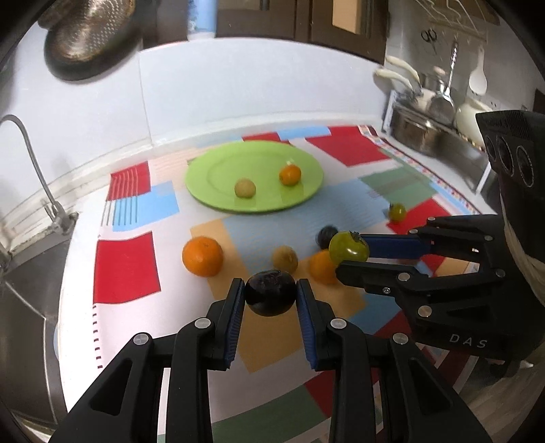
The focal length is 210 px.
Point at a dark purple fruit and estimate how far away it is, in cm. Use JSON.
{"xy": [270, 297], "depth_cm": 10.6}
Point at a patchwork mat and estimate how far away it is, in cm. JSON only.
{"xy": [125, 269], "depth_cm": 19.3}
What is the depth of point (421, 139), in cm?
47.8
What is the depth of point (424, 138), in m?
0.47
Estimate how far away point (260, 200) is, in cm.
27.4
